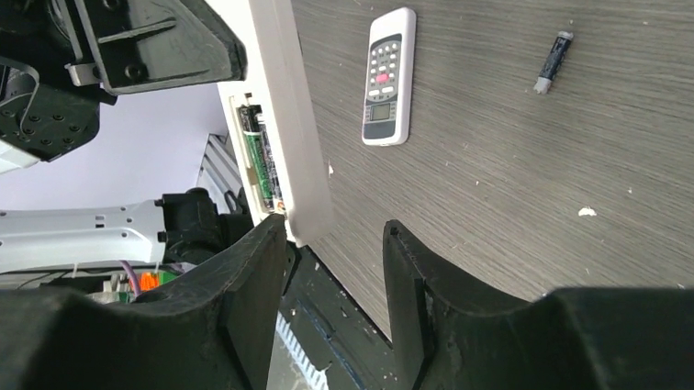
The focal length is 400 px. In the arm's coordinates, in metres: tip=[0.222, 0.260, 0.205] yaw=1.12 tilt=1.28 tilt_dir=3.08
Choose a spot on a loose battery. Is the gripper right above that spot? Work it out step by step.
Loose battery: at (554, 61)
Spot straight below the gripper: (561, 240)
Error right in the picture ≈ 0.014 m
Error up in the picture ≈ 0.120 m
Picture right, in the arm's axes = (cos(yaw), sin(yaw)) = (cos(1.12), sin(1.12)) = (0.436, 0.900)
Picture up, in the arm's axes = (-sin(yaw), cos(yaw)) = (-0.900, 0.436)
Move = error right × picture right + error up × picture up = 0.014 × (0.436, 0.900) + 0.120 × (-0.900, 0.436) = (-0.102, 0.065) m
New position = tip + move = (0.222, 0.260) + (-0.102, 0.065) = (0.120, 0.325) m
Distance to move = √((-0.102)² + 0.065²) = 0.121 m
Lined up (within 0.02 m)? 0.121 ≥ 0.02, so no
